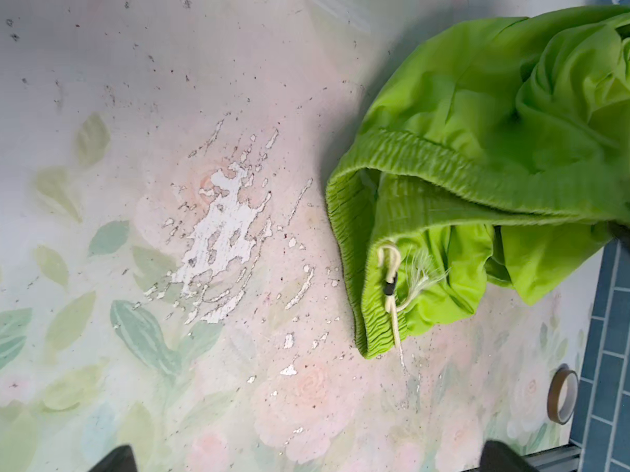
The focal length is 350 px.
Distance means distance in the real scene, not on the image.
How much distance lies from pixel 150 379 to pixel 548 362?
2.239 feet

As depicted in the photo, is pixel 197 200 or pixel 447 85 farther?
pixel 447 85

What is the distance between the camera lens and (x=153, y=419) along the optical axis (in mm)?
236

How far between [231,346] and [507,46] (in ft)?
1.00

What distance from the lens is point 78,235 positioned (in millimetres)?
205

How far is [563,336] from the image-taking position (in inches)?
26.33

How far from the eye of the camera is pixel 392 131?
0.887 feet

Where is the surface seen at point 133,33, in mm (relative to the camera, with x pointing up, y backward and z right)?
(115, -217, -111)

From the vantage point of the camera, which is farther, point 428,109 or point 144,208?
point 428,109

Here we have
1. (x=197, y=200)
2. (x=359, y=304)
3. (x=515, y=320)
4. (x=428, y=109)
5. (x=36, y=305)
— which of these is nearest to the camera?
(x=36, y=305)

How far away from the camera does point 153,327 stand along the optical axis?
0.23 metres

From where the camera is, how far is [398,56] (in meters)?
0.35

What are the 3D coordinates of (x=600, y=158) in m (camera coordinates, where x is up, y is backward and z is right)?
(0.044, -0.224, 0.177)

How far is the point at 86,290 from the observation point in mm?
209

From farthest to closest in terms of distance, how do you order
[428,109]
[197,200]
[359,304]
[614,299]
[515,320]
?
[614,299], [515,320], [359,304], [428,109], [197,200]

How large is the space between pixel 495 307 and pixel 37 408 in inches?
20.32

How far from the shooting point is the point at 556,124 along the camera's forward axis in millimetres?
244

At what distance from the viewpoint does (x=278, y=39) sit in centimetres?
27.4

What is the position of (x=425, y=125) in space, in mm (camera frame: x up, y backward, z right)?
(76, -266, 82)

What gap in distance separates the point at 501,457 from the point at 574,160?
21.0 centimetres

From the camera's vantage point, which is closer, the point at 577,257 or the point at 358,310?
the point at 577,257

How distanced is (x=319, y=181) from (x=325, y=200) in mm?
16

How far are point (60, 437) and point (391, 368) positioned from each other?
0.977ft
